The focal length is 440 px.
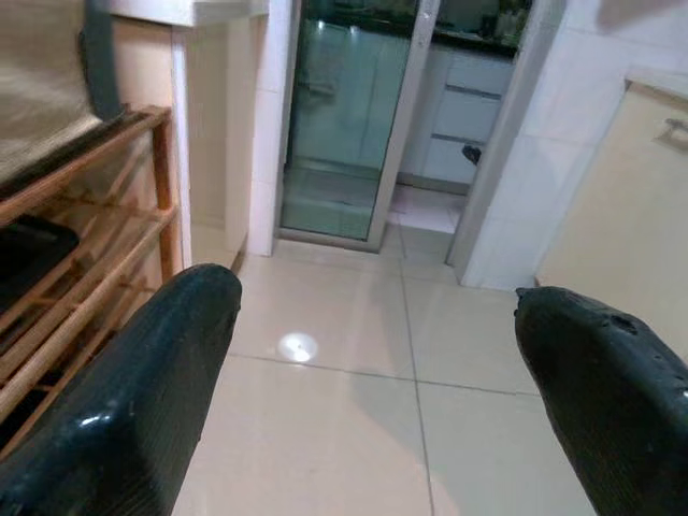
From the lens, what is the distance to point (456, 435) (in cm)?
94.7

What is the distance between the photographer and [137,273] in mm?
756

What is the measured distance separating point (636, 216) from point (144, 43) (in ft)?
3.515

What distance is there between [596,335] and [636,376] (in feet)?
0.033

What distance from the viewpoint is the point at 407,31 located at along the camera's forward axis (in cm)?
121.6

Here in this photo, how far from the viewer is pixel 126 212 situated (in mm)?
771

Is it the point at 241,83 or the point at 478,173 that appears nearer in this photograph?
the point at 241,83

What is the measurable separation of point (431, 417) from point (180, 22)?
90.3 centimetres

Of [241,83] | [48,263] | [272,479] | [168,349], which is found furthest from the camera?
[241,83]

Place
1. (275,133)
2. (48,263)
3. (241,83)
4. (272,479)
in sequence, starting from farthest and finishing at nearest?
(275,133)
(241,83)
(272,479)
(48,263)

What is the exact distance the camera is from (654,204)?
3.135ft

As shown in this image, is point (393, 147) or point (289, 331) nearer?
point (289, 331)

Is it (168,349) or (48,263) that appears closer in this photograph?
(168,349)

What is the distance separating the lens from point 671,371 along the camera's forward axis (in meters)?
0.064

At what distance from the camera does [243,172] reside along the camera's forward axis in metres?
1.147

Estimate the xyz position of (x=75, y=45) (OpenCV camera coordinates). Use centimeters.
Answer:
(-29.4, -23.0, 47.4)

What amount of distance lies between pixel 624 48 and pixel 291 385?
114.5 centimetres

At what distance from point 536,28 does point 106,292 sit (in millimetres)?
1191

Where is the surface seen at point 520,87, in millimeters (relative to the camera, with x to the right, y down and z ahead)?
(488, -458, 1182)

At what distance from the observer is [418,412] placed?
0.982 m

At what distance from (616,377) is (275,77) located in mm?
1183

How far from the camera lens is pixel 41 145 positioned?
1.453ft

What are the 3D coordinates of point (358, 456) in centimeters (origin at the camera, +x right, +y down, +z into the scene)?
(3.1, 41.3, 88.3)
